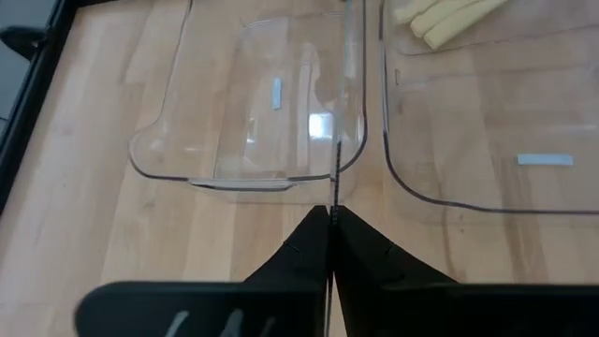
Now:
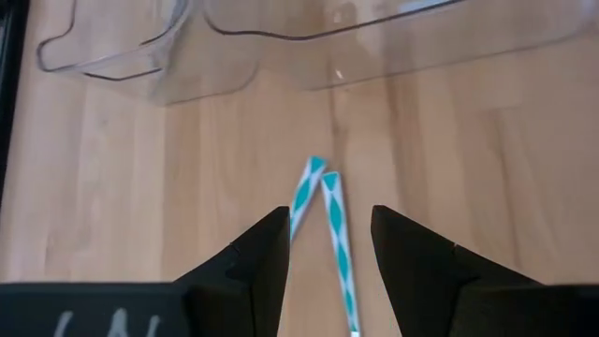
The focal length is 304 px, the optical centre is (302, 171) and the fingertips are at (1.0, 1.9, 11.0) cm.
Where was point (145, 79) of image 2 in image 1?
[253, 192]
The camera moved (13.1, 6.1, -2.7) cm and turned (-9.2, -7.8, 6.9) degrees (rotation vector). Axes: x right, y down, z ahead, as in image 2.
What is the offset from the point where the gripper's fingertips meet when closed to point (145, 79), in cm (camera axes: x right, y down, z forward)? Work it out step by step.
Match in image 1: (253, 192)
Lens distortion: small
Corrected for the turn = (253, 192) rotated by (9.2, 7.8, -6.9) degrees = (295, 146)
Parallax in x = 295 - 145 = 150 px
Pixels from centre = 295 - 302 = -7 px
Depth = (focal length * move right - pixels from centre * move ahead) / parallax = (304 * 13.1 - (-7) * (-2.7)) / 150 = (3982.4 - 18.9) / 150 = 3963.5 / 150 = 26.4 cm
Right of the camera = (x - centre x) * depth / focal length = (145 - 302) * 26.4 / 304 = -13.6 cm
Down from the camera = (y - centre y) * depth / focal length = (79 - 171) * 26.4 / 304 = -8.0 cm
Offset = (right, down, depth) - fingertips = (-13.6, -8.0, 26.4) - (1.0, 1.9, 11.0) = (-14.6, -9.9, 15.4) cm
Between the fingers? no
